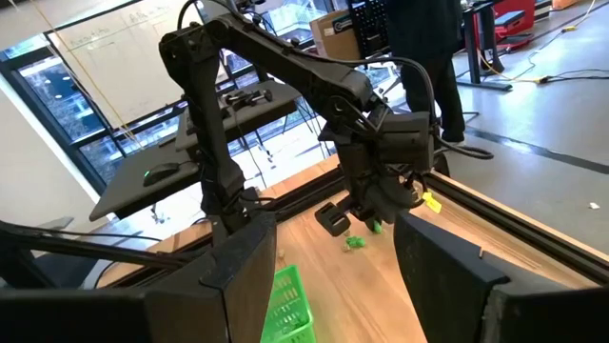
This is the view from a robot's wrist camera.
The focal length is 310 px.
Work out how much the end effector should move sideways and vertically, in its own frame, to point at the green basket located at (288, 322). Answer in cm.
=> 4.2 cm to the left and 29.9 cm down.
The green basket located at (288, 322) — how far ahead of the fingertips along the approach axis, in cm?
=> Approximately 23.8 cm.
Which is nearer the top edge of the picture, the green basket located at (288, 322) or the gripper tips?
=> The gripper tips.
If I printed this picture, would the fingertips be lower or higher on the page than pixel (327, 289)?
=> Higher.
